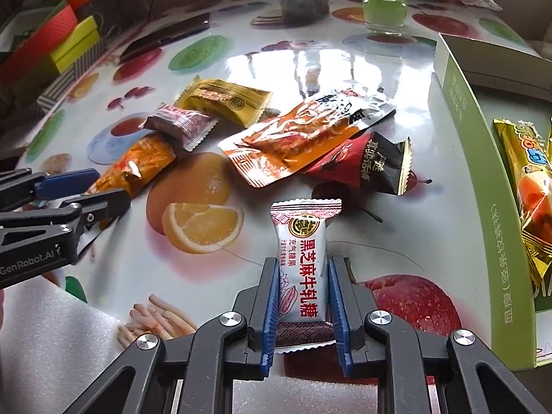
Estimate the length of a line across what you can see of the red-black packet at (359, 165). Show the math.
True span ≈ 2.7 cm
Endpoints: (355, 187), (365, 134)
Span in pixels = sqrt((365 - 355)^2 + (187 - 134)^2) = 54 px
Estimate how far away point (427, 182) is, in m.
0.148
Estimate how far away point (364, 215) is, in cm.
14.2
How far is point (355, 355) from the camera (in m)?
0.067
